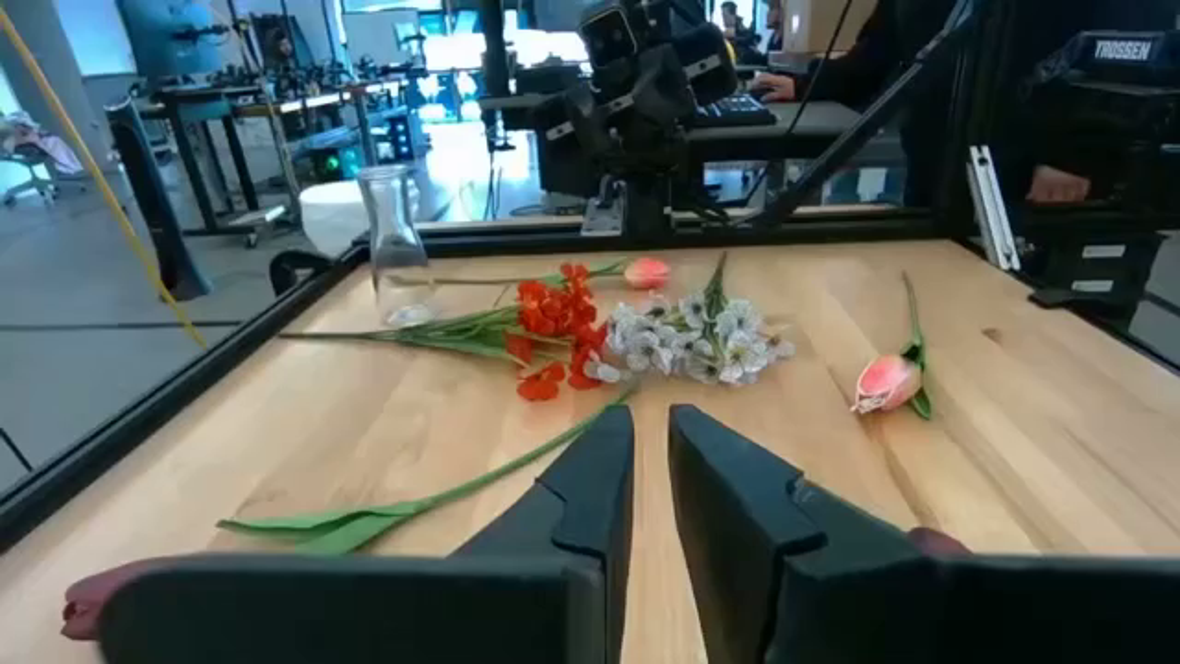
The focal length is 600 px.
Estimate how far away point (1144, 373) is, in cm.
42.1
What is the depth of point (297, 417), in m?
0.436
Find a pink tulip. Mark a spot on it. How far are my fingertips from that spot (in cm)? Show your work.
Where the fingertips would meet: pixel (650, 442), depth ≈ 11.0 cm
Pink tulip: pixel (891, 377), depth ≈ 38.5 cm
Forward = object depth − fingertip depth = 38.5 − 11.0 = 27.5 cm
Right of the fingertips ≈ 18.2 cm
Down from the fingertips ≈ 0.6 cm
Distance = √(forward² + right² + down²) = √(27.5² + 18.2² + 0.6²) = 33.0 cm
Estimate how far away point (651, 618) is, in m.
0.267
